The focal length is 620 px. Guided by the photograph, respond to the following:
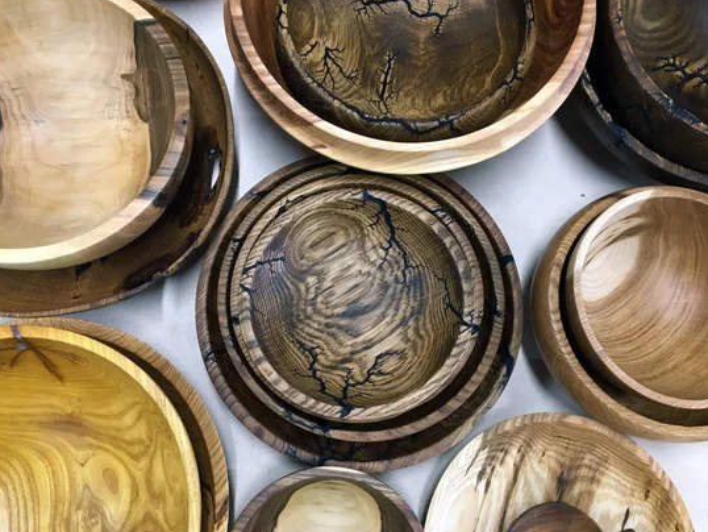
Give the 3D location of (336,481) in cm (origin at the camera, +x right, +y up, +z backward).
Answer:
(-2, -21, -61)

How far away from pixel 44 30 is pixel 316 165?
1.10 ft

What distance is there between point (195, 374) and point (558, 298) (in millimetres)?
412

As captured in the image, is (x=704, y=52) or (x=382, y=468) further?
(x=704, y=52)

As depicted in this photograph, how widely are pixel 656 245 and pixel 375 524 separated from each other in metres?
0.45

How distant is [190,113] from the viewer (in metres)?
0.58

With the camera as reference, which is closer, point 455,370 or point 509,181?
point 455,370

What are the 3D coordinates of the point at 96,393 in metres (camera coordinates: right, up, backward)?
(-0.27, -0.13, -0.64)

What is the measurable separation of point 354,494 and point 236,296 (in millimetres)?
238

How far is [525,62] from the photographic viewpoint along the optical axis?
629 mm

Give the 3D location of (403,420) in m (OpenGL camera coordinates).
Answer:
(0.05, -0.15, -0.60)

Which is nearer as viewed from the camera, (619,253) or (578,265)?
(578,265)

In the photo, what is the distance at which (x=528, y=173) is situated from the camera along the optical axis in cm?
77

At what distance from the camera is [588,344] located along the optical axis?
1.94 ft

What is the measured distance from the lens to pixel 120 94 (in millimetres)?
696

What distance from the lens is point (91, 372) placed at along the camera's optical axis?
0.62 m

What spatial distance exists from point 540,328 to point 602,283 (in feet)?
0.45

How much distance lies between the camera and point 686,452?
721mm

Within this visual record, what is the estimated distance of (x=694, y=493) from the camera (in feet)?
2.34

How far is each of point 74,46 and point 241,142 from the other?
0.21 metres

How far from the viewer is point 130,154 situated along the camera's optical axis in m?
0.69
